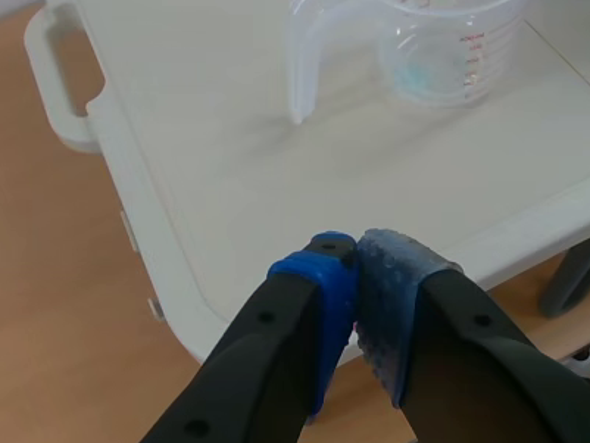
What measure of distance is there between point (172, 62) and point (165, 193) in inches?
4.06

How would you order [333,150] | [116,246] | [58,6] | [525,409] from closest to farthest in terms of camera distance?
[525,409] → [333,150] → [58,6] → [116,246]

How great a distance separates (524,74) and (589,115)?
45 mm

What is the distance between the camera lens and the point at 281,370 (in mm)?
86

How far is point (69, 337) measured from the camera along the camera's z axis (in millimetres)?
554

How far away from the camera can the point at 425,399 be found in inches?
3.99

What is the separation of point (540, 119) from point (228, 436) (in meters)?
0.31

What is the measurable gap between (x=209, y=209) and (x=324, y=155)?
0.239 feet

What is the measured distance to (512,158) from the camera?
0.32 m

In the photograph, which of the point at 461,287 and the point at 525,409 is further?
the point at 461,287

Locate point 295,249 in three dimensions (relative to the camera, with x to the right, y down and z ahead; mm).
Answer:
(0, 15, 310)

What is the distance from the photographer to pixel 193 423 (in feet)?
0.23

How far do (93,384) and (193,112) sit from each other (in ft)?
0.98

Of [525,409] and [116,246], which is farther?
[116,246]

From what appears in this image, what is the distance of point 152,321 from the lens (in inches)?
21.59

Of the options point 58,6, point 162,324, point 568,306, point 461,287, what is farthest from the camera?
point 162,324

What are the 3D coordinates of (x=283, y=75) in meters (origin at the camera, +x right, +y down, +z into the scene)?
(-0.007, -0.092, 0.371)

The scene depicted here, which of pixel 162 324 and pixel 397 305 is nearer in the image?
pixel 397 305

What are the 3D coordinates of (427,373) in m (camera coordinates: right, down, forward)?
(0.023, 0.027, 0.100)

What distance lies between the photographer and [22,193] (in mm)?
644

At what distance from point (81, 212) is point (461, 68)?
1.460ft

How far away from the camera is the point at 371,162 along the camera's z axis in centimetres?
33.0

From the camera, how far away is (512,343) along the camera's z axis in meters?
0.08
